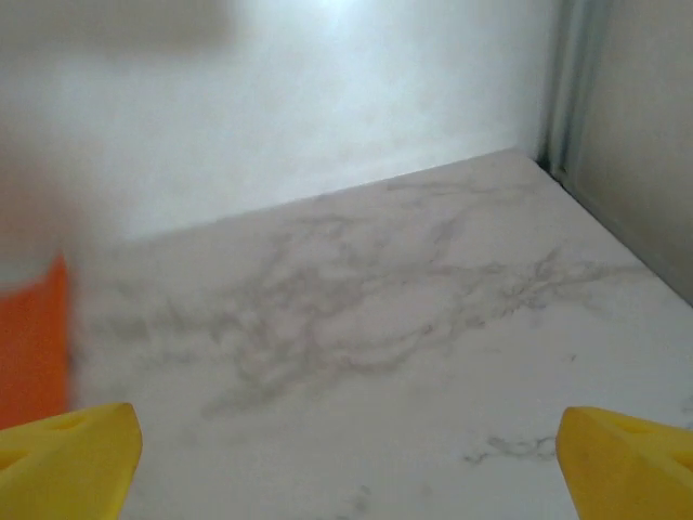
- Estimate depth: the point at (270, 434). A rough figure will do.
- 12 in
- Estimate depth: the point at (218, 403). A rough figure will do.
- 13 in
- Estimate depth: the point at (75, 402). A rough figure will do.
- 14 in
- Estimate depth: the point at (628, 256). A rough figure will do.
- 14 in
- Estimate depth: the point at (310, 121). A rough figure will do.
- 18 in
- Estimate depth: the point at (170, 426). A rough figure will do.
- 13 in
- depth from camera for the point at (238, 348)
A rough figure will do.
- 14 in
